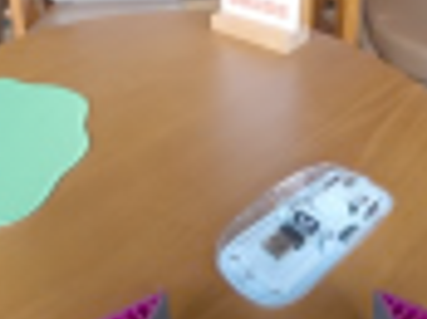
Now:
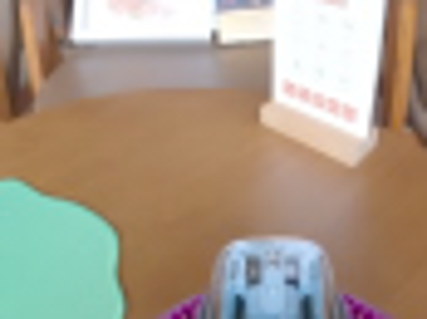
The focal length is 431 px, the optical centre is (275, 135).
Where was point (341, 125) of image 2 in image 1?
[276, 22]
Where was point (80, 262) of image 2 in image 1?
[56, 121]
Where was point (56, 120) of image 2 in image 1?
[39, 39]
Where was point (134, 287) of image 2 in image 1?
[98, 131]
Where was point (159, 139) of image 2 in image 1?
[126, 43]
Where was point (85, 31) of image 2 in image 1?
out of view
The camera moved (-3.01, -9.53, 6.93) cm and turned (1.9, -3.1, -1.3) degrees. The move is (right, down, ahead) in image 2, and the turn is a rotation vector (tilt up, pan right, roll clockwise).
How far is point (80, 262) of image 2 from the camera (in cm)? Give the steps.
Same point in image 1: (56, 121)
Lens distortion: too large to triangulate
Depth ≈ 27.5 cm
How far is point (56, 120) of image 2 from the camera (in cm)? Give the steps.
Same point in image 1: (39, 39)
Lens distortion: too large to triangulate
Depth ≈ 42.7 cm
